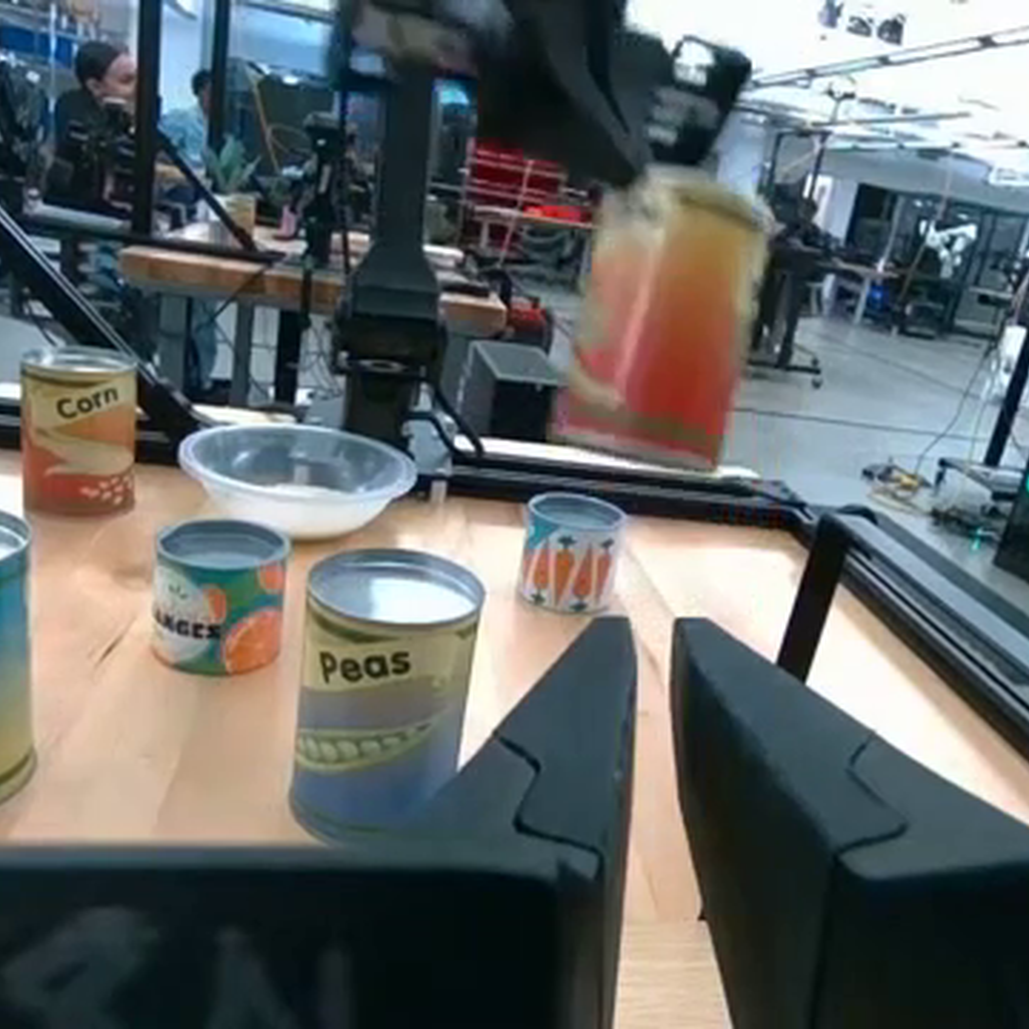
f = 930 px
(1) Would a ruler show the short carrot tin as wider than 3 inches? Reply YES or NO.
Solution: NO
